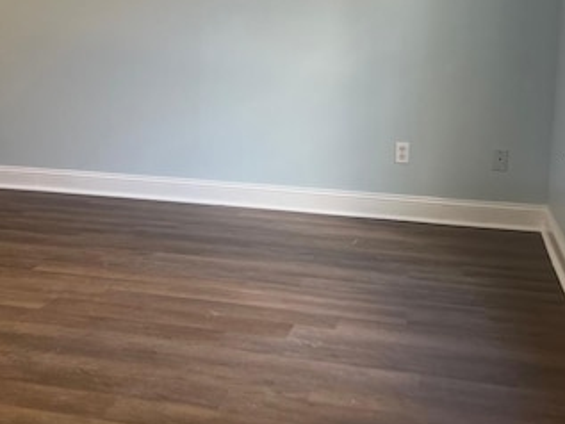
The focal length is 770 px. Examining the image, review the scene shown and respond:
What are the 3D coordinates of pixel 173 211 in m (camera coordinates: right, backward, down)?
(-0.62, -4.38, -0.01)

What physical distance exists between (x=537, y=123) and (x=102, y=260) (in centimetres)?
239

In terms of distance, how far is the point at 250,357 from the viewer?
253cm

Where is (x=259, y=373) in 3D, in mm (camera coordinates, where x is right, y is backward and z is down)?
(-75, -2425, 487)

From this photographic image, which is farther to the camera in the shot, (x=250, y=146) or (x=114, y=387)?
(x=250, y=146)

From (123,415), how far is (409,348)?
101cm

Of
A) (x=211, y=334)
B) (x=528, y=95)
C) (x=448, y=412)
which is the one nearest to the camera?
(x=448, y=412)

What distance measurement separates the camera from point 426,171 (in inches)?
172

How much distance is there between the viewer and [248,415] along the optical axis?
2.17m

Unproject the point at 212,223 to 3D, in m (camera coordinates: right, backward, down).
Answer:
(-0.37, -4.15, 0.06)

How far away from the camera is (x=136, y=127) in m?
4.60

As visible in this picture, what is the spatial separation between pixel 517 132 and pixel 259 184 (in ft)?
4.70

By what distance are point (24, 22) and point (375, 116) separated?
2.20 metres

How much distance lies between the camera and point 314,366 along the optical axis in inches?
98.5

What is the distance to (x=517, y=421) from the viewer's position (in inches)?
87.9

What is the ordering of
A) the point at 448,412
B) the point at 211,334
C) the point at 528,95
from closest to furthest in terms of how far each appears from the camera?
the point at 448,412 → the point at 211,334 → the point at 528,95

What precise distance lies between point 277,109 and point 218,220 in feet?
2.39

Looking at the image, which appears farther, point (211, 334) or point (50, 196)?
point (50, 196)

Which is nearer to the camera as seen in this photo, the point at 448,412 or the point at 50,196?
the point at 448,412

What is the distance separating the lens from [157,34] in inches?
175

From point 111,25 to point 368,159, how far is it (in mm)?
1702

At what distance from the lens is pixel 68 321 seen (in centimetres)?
274

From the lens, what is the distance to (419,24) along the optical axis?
4.19 meters
